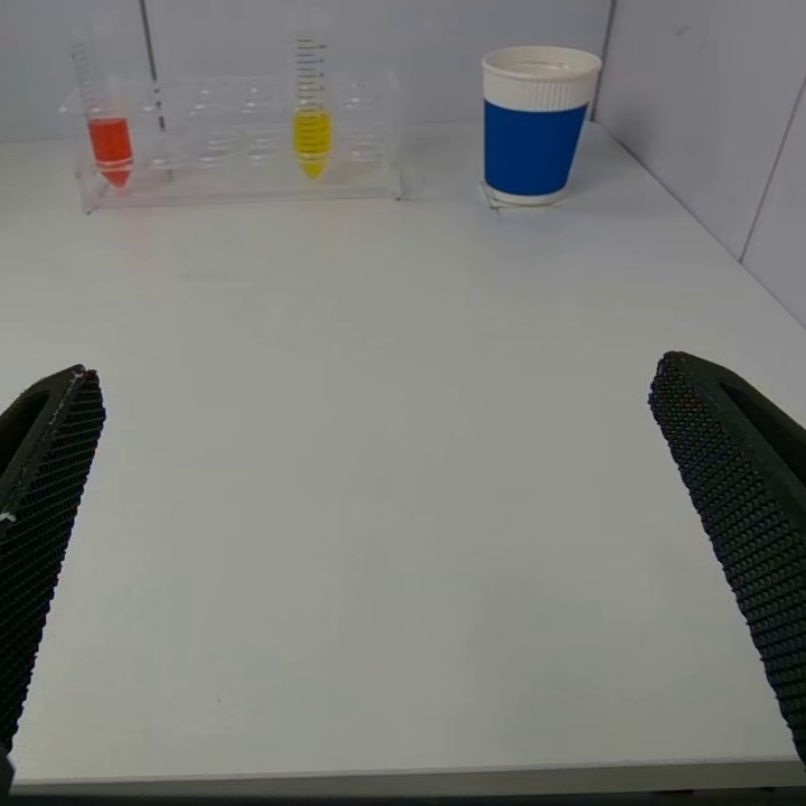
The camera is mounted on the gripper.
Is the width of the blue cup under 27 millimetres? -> no
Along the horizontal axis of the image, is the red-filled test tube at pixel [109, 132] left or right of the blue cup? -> left
